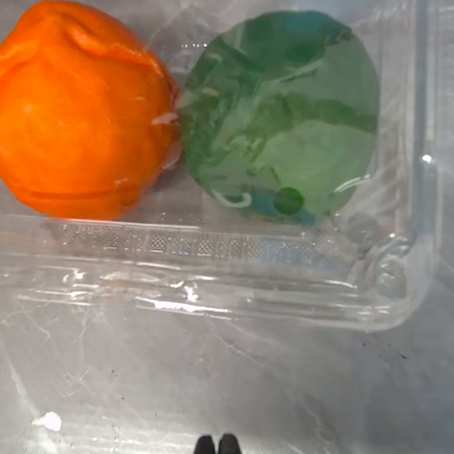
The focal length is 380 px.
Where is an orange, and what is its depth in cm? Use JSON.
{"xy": [73, 119], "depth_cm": 11.3}
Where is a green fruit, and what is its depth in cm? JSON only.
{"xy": [279, 101], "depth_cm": 11.4}
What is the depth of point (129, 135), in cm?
12.0
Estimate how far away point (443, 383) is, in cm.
15.2
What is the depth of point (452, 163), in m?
0.162
